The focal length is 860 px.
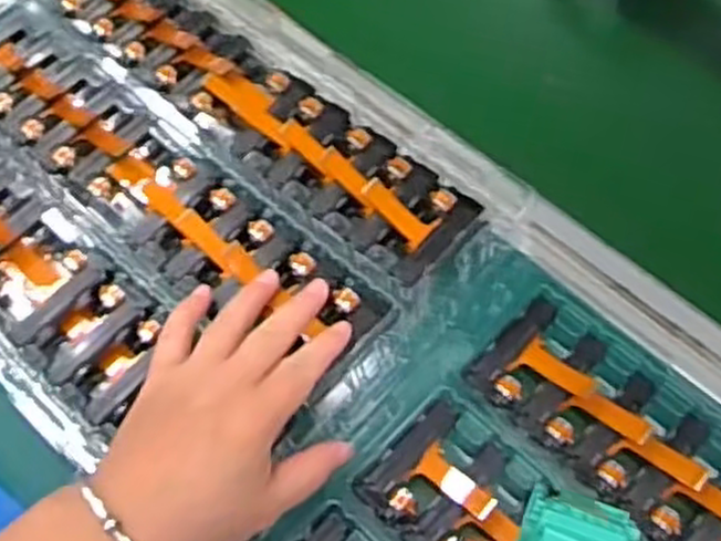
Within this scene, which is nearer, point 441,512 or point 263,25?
point 441,512

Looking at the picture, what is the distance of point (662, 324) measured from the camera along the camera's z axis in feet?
1.63

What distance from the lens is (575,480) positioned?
1.435 ft

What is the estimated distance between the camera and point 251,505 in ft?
1.30

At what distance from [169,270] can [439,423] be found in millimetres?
172

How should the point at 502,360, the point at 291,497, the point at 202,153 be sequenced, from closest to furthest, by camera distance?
the point at 291,497 < the point at 502,360 < the point at 202,153

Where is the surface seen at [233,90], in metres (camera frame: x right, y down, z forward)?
(-0.080, -0.115, 0.540)

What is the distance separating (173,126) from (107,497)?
0.24 m

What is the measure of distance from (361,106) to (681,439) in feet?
0.87

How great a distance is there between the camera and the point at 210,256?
0.48 meters

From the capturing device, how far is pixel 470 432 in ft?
1.48

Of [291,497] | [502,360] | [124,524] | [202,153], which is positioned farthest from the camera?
[202,153]

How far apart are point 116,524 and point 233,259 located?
163 mm

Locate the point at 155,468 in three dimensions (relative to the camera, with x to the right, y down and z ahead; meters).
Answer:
(-0.089, 0.086, 0.379)

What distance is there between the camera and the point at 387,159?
50.9cm

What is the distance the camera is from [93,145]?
1.734 feet

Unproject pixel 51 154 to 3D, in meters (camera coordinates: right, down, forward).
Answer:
(-0.190, -0.072, 0.525)

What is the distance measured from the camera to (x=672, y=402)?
1.500ft

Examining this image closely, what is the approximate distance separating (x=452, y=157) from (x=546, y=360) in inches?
5.42

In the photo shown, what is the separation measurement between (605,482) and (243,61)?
1.097 feet

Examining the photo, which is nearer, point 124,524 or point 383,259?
point 124,524

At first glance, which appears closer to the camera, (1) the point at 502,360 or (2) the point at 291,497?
(2) the point at 291,497

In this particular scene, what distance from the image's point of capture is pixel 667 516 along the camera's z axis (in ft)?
1.41
